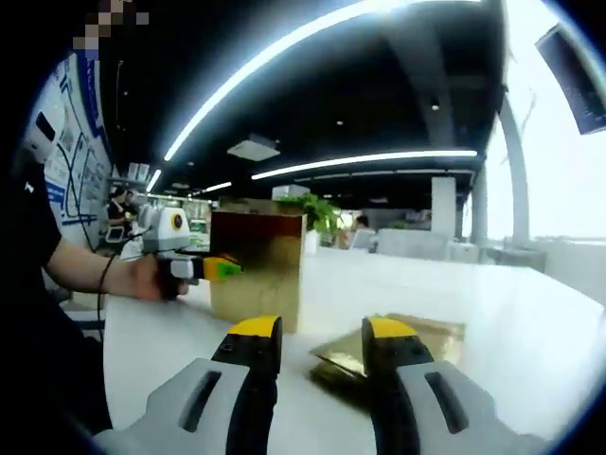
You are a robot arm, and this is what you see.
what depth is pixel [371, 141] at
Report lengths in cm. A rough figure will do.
380
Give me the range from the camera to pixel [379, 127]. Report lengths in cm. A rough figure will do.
328
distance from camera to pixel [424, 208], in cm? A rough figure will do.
527
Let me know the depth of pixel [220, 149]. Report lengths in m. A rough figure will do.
4.24
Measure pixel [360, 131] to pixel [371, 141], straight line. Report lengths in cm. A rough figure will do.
44
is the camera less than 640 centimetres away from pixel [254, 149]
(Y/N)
Y
